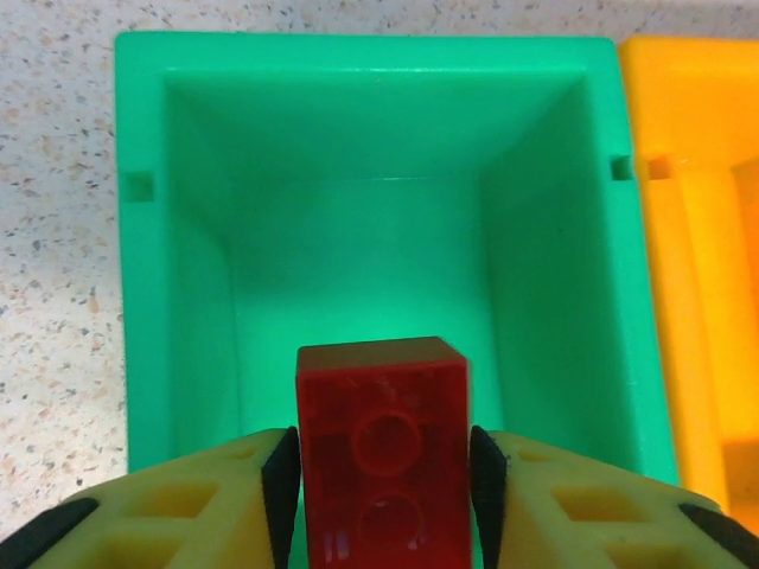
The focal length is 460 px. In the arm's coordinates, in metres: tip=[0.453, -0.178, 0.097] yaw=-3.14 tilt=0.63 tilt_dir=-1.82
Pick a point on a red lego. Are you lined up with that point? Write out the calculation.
Red lego: pixel (382, 403)
Where the gripper would land if it went straight down: (385, 453)
Error right in the picture ≈ -0.002 m
Error up in the picture ≈ 0.011 m
Picture right, in the arm's axes = (cos(yaw), sin(yaw)) = (cos(-3.14), sin(-3.14)) = (-1.000, -0.002)
Picture up, in the arm's axes = (-sin(yaw), cos(yaw)) = (0.002, -1.000)
Move = error right * picture right + error up * picture up = -0.002 * (-1.000, -0.002) + 0.011 * (0.002, -1.000) = (0.002, -0.011) m
Target = tip + move = (0.453, -0.178) + (0.002, -0.011) = (0.455, -0.189) m
Distance to move = sqrt(0.002^2 + (-0.011)^2) = 0.011 m
Lined up (within 0.02 m)? 0.011 < 0.02, so yes
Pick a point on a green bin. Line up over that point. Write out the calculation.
Green bin: pixel (190, 296)
Where the gripper would land if it went straight down: (385, 453)
Error right in the picture ≈ -0.045 m
Error up in the picture ≈ 0.033 m
Picture right, in the arm's axes = (cos(yaw), sin(yaw)) = (cos(-3.14), sin(-3.14)) = (-1.000, -0.002)
Picture up, in the arm's axes = (-sin(yaw), cos(yaw)) = (0.002, -1.000)
Move = error right * picture right + error up * picture up = -0.045 * (-1.000, -0.002) + 0.033 * (0.002, -1.000) = (0.045, -0.033) m
Target = tip + move = (0.453, -0.178) + (0.045, -0.033) = (0.498, -0.211) m
Distance to move = sqrt(0.045^2 + (-0.033)^2) = 0.056 m
Lined up before moving (within 0.02 m)? 0.056 >= 0.02, so no
